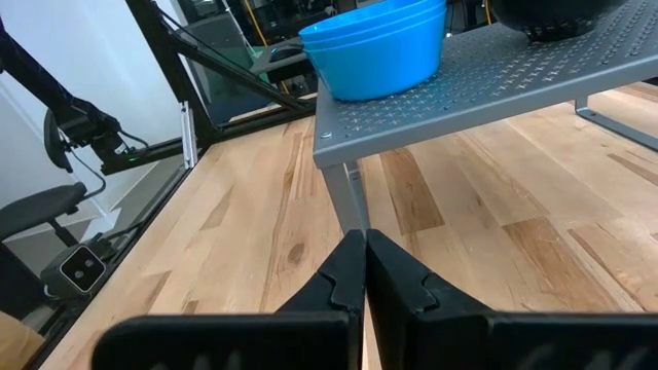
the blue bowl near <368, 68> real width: 43 mm
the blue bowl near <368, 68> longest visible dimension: 93 mm
